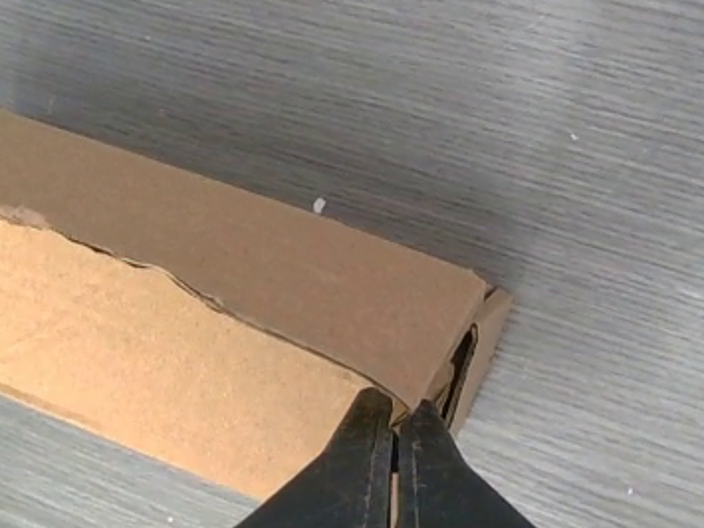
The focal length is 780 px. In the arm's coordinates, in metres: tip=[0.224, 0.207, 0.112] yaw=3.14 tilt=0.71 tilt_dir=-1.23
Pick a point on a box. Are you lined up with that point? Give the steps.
Box: at (197, 320)
Where the gripper would land if it went straight down: (487, 313)
Offset right in the image ≈ -0.043 m
Offset up in the image ≈ 0.015 m
Image right, in the arm's axes = (cos(yaw), sin(yaw)) = (cos(3.14), sin(3.14)) = (-1.000, 0.002)
Image up, in the arm's axes = (-sin(yaw), cos(yaw)) = (-0.002, -1.000)
Move = offset right × image right + offset up × image up = -0.043 × (-1.000, 0.002) + 0.015 × (-0.002, -1.000) = (0.043, -0.015) m
Goal = tip + move = (0.224, 0.207) + (0.043, -0.015) = (0.267, 0.192) m
Length of the move = √(0.043² + (-0.015)²) = 0.046 m
Lined up (within 0.02 m)? 0.046 ≥ 0.02, so no
